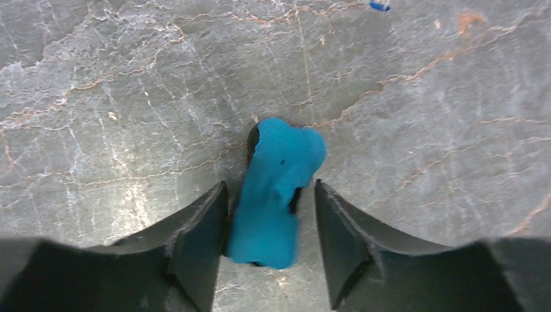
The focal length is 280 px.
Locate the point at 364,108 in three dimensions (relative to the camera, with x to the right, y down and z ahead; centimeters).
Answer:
(5.3, -2.9, 16.4)

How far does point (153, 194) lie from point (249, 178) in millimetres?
54

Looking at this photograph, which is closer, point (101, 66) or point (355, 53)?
point (101, 66)

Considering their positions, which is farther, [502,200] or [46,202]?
[502,200]

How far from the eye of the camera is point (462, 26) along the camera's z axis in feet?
0.56

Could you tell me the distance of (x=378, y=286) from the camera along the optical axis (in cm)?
6.5

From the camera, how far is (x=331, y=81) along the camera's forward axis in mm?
160

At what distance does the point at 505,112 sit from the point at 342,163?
0.12 m

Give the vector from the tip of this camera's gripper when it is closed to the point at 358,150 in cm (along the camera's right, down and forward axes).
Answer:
(5.2, -2.1, 1.6)

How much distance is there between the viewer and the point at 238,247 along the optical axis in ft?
0.45

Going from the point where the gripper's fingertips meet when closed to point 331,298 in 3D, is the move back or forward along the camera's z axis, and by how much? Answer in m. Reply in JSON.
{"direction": "back", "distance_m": 0.035}

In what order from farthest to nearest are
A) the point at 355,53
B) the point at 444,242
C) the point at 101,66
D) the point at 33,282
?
the point at 444,242
the point at 355,53
the point at 101,66
the point at 33,282

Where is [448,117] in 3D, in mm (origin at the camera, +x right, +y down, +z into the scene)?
(108, -24, 174)

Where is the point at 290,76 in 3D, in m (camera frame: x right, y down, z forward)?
(0.009, -0.045, 0.156)

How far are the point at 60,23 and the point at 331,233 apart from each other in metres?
0.16

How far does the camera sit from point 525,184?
0.19m

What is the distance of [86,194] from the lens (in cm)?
14.5

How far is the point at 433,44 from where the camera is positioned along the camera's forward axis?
16.8cm

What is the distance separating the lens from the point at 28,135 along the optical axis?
138mm

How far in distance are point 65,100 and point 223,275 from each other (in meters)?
0.12

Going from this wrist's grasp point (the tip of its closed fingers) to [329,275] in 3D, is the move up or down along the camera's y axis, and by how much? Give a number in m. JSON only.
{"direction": "down", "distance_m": 0.033}

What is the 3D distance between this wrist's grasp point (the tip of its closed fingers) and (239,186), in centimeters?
1.9

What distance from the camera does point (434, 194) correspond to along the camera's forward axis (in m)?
0.18

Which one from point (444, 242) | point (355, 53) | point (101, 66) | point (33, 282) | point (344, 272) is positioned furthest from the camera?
point (444, 242)

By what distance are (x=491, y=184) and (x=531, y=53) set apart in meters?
0.09

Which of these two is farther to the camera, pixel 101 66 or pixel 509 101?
pixel 509 101

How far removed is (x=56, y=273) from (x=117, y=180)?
12.1 cm
